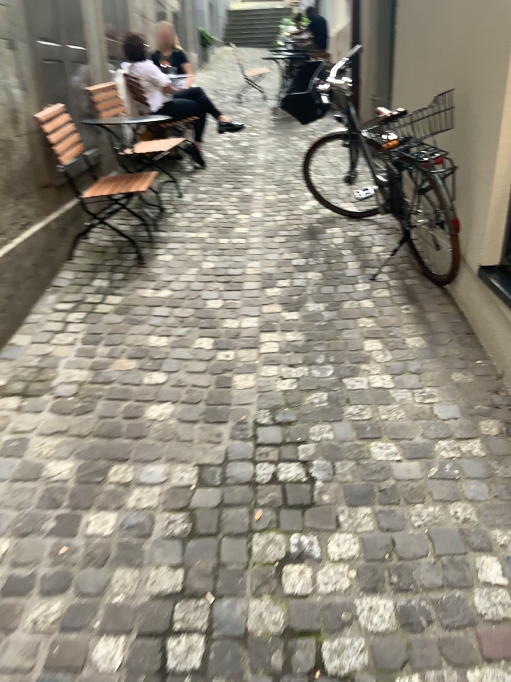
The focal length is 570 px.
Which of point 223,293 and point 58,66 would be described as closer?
point 223,293

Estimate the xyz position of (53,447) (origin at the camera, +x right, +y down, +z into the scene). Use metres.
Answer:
(-0.73, 0.42, 2.08)

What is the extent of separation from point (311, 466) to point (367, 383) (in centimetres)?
54

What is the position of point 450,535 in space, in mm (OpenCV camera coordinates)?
(576, 594, 1682)

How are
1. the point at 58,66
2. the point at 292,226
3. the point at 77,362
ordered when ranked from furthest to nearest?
1. the point at 292,226
2. the point at 58,66
3. the point at 77,362

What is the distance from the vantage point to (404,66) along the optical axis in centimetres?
394

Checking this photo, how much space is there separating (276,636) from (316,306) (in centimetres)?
184

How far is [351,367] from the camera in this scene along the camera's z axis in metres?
2.49

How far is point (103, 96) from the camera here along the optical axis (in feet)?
14.3

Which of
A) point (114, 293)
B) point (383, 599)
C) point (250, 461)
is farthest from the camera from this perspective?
point (114, 293)

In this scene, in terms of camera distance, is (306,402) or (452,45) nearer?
(306,402)

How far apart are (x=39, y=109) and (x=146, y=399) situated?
194 cm

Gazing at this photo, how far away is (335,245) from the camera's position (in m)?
3.76

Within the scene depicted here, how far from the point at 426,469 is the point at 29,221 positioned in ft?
7.59

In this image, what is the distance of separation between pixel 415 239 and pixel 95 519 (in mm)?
2256

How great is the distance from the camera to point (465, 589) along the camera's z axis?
1528 millimetres

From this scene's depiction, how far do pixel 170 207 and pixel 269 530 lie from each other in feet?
10.7

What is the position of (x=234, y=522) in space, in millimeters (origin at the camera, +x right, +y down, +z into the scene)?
(-63, 592, 1793)

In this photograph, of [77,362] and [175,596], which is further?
[77,362]

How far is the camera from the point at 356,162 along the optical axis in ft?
12.5

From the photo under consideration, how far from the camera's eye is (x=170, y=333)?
9.27ft

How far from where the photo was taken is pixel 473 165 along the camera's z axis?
2.55 metres

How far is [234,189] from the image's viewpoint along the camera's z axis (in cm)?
493
